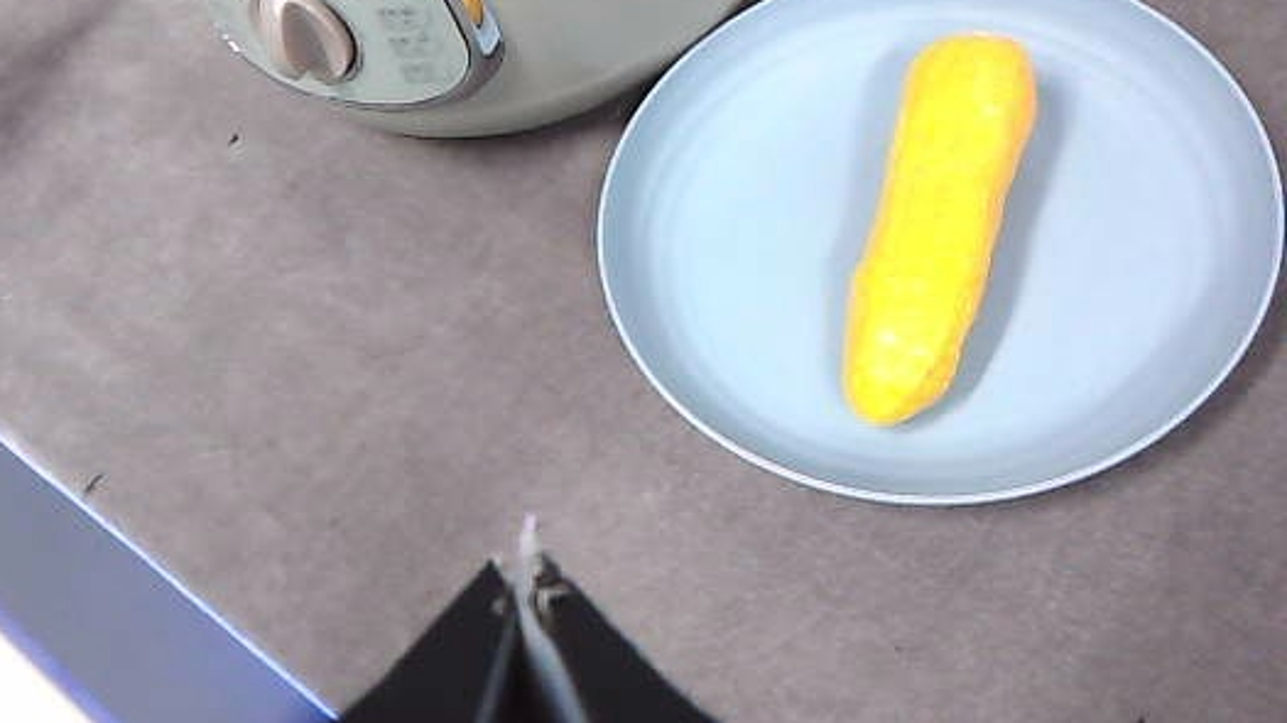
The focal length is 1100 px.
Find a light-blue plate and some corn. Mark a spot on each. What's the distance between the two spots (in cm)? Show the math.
Light-blue plate: pixel (1136, 258), depth ≈ 33.8 cm
Corn: pixel (969, 106), depth ≈ 33.5 cm
Gap in the image plane ≈ 6.9 cm
Depth gap = 33.8 - 33.5 = 0.3 cm
Distance = sqrt(gap in the image plane^2 + depth gap^2) = sqrt(6.9^2 + 0.3^2) = 6.9 cm
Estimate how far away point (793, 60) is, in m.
0.40
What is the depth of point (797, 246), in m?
0.37
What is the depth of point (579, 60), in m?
0.37
